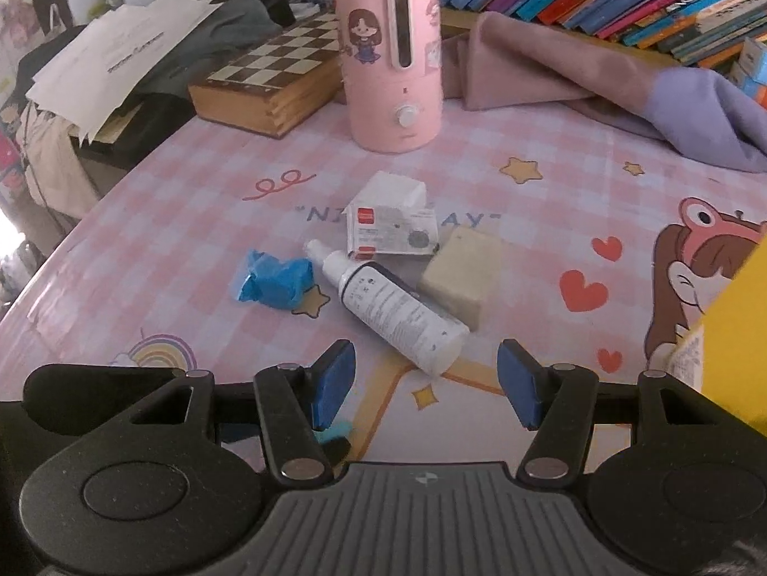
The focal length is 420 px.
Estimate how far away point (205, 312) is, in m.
0.258
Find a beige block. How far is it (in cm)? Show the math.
Position in the image: (463, 272)
Edges: (430, 260), (496, 288)
Span in the image = sqrt((496 - 430)**2 + (288 - 260)**2) = 72 px
Actual span ~ 4.2 cm
Distance from the camera = focal length * actual span / span in the image = 420 * 4.2 / 72 = 24.5 cm
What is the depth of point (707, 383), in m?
0.156
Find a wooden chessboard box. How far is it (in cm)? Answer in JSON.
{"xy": [271, 74], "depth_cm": 38.1}
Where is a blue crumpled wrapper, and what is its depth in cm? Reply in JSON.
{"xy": [275, 281], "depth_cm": 24.4}
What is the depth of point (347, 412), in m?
0.214
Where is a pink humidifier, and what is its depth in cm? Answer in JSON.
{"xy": [394, 58], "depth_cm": 28.7}
